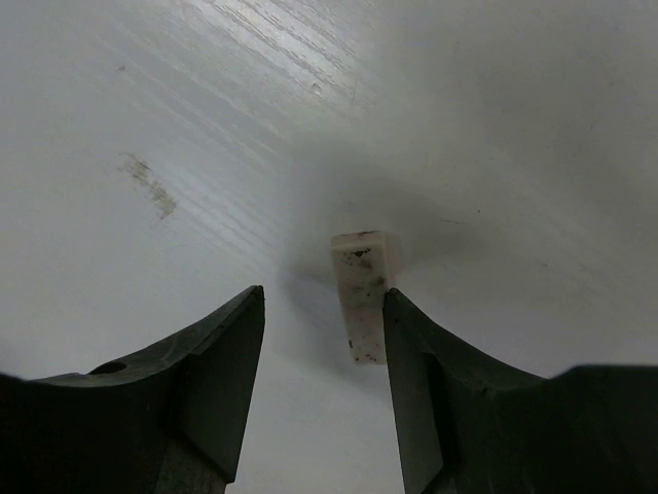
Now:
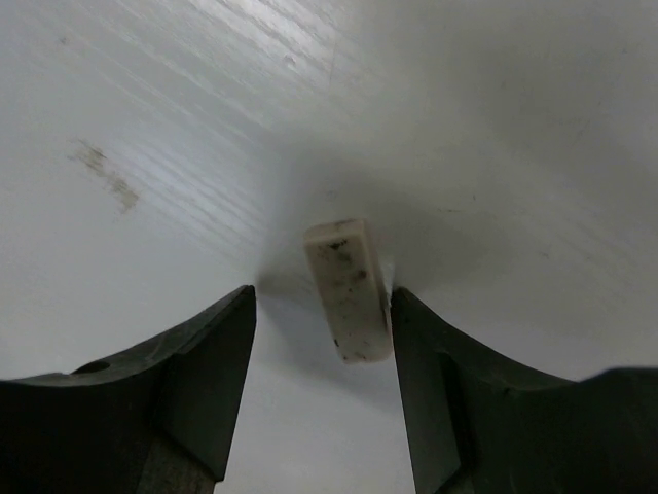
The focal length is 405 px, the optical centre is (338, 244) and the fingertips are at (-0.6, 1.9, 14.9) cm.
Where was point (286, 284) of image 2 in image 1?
[306, 286]
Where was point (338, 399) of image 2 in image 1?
[351, 399]
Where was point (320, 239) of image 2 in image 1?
[345, 246]
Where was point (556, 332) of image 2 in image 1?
[556, 338]
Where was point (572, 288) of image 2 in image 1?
[569, 296]
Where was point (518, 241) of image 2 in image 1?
[520, 251]
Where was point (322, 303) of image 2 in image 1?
[341, 306]
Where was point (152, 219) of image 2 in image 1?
[187, 225]
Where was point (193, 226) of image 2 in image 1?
[223, 232]
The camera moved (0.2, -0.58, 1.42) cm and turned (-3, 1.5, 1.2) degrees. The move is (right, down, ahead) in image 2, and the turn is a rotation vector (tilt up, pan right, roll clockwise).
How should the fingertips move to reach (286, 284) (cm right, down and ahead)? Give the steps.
In image 1: (306, 286)
Lens distortion: small
Without the rotation = (306, 286) rotated by (3, -1.5, -1.2) degrees = (296, 266)
Parallax in y = 266 - 284 = -18 px
Pixels from centre = 266 - 244 = 22 px
Depth = (focal length × move down - pixels from centre × move ahead) / parallax = (405 × (-0.58) - 22 × 1.42) / (-18) = (-234.9 - 31.24) / (-18) = -266.14 / (-18) = 14.8 cm
Right of the camera = (x - centre x) × depth / focal length = (286 - 338) × 14.8 / 405 = -1.9 cm
Down from the camera = (y - centre y) × depth / focal length = (284 - 244) × 14.8 / 405 = 1.5 cm
Offset = (right, down, depth) - fingertips = (-1.9, 1.5, 14.8) - (-0.6, 1.9, 14.9) = (-1.3, -0.4, -0.1) cm
Between the fingers? yes
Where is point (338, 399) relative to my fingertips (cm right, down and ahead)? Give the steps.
In image 1: (351, 399)
Lens distortion: small
Without the rotation = (351, 399) rotated by (3, -1.5, -1.2) degrees = (343, 375)
Parallax in y = 375 - 399 = -24 px
Pixels from centre = 375 - 244 = 131 px
Depth = (focal length × move down - pixels from centre × move ahead) / parallax = (405 × (-0.58) - 131 × 1.42) / (-24) = (-234.9 - 186.02) / (-24) = -420.92 / (-24) = 17.5 cm
Right of the camera = (x - centre x) × depth / focal length = (338 - 338) × 17.5 / 405 = 0.0 cm
Down from the camera = (y - centre y) × depth / focal length = (399 - 244) × 17.5 / 405 = 6.7 cm
Offset = (right, down, depth) - fingertips = (0.0, 6.7, 17.5) - (-0.6, 1.9, 14.9) = (0.6, 4.8, 2.6) cm
Between the fingers? no
